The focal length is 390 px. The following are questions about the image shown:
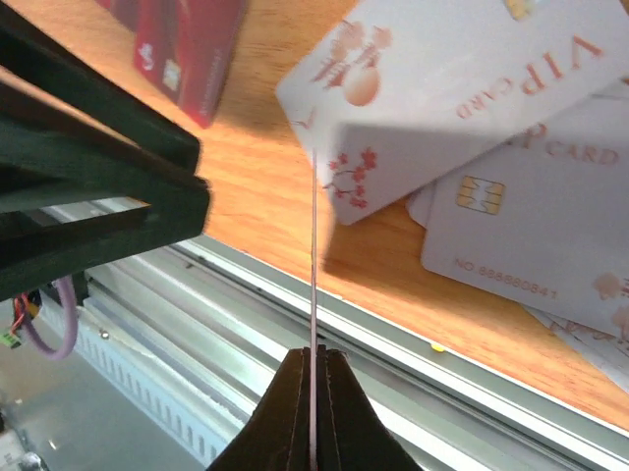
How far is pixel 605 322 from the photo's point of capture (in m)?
0.095

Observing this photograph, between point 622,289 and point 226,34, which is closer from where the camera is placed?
point 622,289

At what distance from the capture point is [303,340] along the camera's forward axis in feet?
0.571

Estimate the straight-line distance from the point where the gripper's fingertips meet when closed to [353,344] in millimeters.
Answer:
77

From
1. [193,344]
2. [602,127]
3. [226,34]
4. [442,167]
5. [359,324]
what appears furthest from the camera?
[193,344]

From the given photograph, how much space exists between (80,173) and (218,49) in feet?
0.275

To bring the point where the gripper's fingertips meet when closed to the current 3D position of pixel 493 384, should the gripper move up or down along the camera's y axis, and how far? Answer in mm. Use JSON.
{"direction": "down", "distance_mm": 21}

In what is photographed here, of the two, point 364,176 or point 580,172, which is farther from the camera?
point 364,176

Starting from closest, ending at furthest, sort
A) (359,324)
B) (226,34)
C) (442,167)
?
(442,167), (226,34), (359,324)

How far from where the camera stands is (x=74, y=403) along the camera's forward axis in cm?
38.4

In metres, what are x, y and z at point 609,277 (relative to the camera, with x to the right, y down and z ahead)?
(0.072, 0.011, 0.092)

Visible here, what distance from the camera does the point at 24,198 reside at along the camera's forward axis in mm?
118

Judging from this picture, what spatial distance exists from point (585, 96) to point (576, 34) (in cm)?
1.3

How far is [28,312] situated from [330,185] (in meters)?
0.278

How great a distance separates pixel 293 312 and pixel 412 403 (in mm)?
67

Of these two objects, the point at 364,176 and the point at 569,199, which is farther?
the point at 364,176

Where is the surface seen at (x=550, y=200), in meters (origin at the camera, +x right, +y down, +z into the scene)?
(0.059, -0.008, 0.094)

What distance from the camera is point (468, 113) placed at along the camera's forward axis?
0.099 metres

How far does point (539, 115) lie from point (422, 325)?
0.235 ft

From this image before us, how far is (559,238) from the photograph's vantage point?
9.6cm

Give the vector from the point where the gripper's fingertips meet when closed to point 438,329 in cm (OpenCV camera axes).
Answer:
(4.1, -0.3, 2.9)

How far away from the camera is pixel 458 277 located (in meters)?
0.114

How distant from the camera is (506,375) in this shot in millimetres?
116

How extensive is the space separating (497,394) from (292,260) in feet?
0.294

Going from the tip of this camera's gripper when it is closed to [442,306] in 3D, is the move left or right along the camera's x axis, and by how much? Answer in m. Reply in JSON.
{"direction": "right", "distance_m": 0.041}

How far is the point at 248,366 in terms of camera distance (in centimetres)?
19.2

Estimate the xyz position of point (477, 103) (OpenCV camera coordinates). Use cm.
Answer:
(4.2, -3.3, 9.7)
